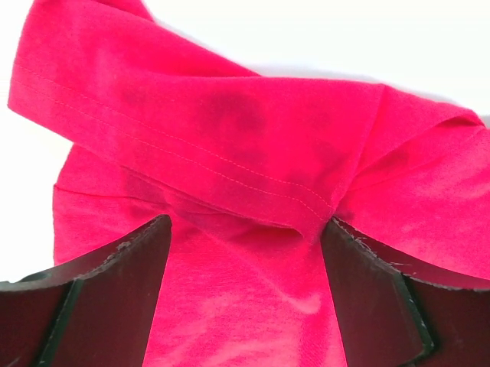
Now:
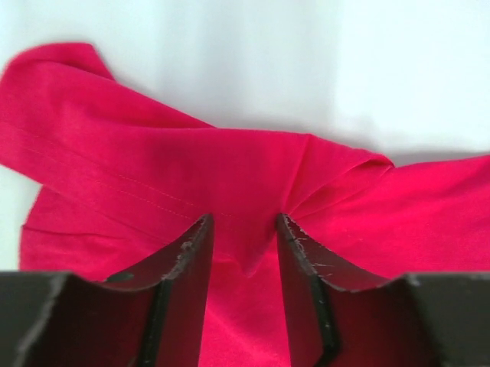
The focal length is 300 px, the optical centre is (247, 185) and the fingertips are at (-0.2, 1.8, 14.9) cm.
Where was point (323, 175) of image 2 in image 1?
[400, 133]
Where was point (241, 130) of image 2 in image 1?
[296, 78]
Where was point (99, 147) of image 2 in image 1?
[140, 100]
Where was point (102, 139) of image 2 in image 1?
[142, 91]
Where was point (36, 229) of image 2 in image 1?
[68, 190]
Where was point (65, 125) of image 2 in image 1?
[100, 75]
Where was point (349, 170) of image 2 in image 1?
[432, 128]
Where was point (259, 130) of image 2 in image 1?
[321, 79]
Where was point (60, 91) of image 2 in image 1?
[94, 36]
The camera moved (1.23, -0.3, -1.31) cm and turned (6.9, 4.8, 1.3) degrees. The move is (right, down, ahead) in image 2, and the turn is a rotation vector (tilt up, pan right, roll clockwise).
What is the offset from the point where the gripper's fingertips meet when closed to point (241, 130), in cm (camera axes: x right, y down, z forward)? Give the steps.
In image 1: (296, 78)
Lens distortion: small
Without the rotation = (296, 78) rotated by (-6.9, -4.8, -1.3) degrees = (267, 117)
Disparity in x = 267 - 241 = 26 px
Pixels from centre = 267 - 247 = 20 px
Depth = (focal length × move right - pixels from centre × move ahead) / disparity = (300 × 1.23 - 20 × (-1.31)) / 26 = (369 - (-26.2)) / 26 = 395.2 / 26 = 15.2 cm
Right of the camera = (x - centre x) × depth / focal length = (241 - 247) × 15.2 / 300 = -0.3 cm
Down from the camera = (y - centre y) × depth / focal length = (130 - 185) × 15.2 / 300 = -2.8 cm
From the fingertips = (right, down, depth) - fingertips = (-0.3, -2.8, 15.2) - (-0.2, 1.8, 14.9) = (-0.1, -4.6, 0.3) cm
Would the fingertips close on that exact spot? no
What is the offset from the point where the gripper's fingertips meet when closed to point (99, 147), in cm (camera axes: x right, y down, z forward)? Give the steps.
In image 1: (140, 100)
Lens distortion: small
Without the rotation = (140, 100) rotated by (-6.9, -4.8, -1.3) degrees = (112, 138)
Disparity in x = 112 - 99 = 13 px
Pixels from centre = 112 - 247 = -135 px
Depth = (focal length × move right - pixels from centre × move ahead) / disparity = (300 × 1.23 - (-135) × (-1.31)) / 13 = (369 - 176.85) / 13 = 192.15 / 13 = 14.8 cm
Right of the camera = (x - centre x) × depth / focal length = (99 - 247) × 14.8 / 300 = -7.3 cm
Down from the camera = (y - centre y) × depth / focal length = (147 - 185) × 14.8 / 300 = -1.9 cm
From the fingertips = (right, down, depth) - fingertips = (-7.3, -1.9, 14.8) - (-0.2, 1.8, 14.9) = (-7.1, -3.7, -0.1) cm
Would the fingertips close on that exact spot? no
